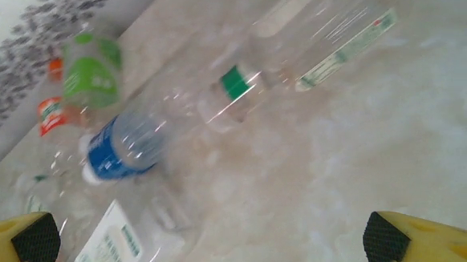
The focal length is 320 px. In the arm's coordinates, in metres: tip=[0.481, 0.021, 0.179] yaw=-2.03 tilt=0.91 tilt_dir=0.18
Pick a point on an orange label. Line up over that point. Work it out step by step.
Orange label: pixel (52, 117)
Going straight down, the gripper lands at: (353, 201)
Gap right in the picture ≈ -0.317 m
Gap up in the picture ≈ 0.092 m
Picture right, in the arm's axes = (cos(yaw), sin(yaw)) = (cos(-2.03), sin(-2.03)) = (-0.443, -0.896)
Picture up, in the arm's axes = (-sin(yaw), cos(yaw)) = (0.896, -0.443)
Move = gap right · picture right + gap up · picture up = -0.317 · (-0.443, -0.896) + 0.092 · (0.896, -0.443) = (0.223, 0.243) m
Goal = tip + move = (0.481, 0.021) + (0.223, 0.243) = (0.704, 0.264) m
Length of the move = √(0.223² + 0.243²) = 0.330 m
Lined up to begin with (within 0.02 m)? 0.330 ≥ 0.02, so no
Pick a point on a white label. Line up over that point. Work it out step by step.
White label: pixel (111, 253)
Going straight down, the gripper lands at: (353, 201)
Gap right in the picture ≈ -0.199 m
Gap up in the picture ≈ -0.048 m
Picture right, in the arm's axes = (cos(yaw), sin(yaw)) = (cos(-2.03), sin(-2.03)) = (-0.443, -0.896)
Picture up, in the arm's axes = (-sin(yaw), cos(yaw)) = (0.896, -0.443)
Move = gap right · picture right + gap up · picture up = -0.199 · (-0.443, -0.896) + (-0.048) · (0.896, -0.443) = (0.045, 0.200) m
Goal = tip + move = (0.481, 0.021) + (0.045, 0.200) = (0.526, 0.221) m
Length of the move = √(0.045² + 0.200²) = 0.205 m
Lined up to begin with (within 0.02 m)? 0.205 ≥ 0.02, so no
